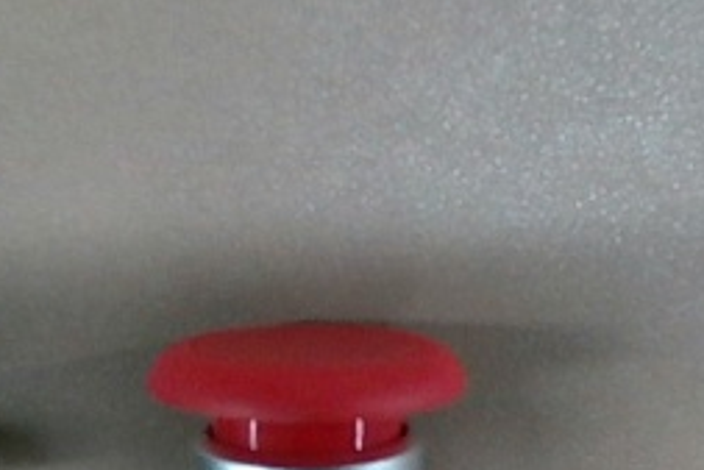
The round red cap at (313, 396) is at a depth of 5in.
